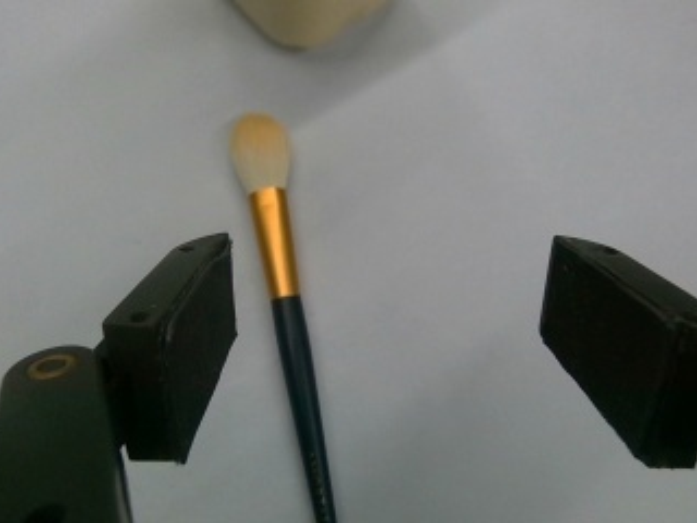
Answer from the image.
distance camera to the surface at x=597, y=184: 235mm.
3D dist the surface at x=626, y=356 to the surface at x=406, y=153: 161mm.
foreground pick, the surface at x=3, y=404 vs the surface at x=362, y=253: The surface at x=3, y=404.
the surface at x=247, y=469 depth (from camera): 187mm.
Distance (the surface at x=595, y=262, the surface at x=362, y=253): 130mm.
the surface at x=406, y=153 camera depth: 225mm.
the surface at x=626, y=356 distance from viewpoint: 80mm.
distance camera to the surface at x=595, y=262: 89mm.
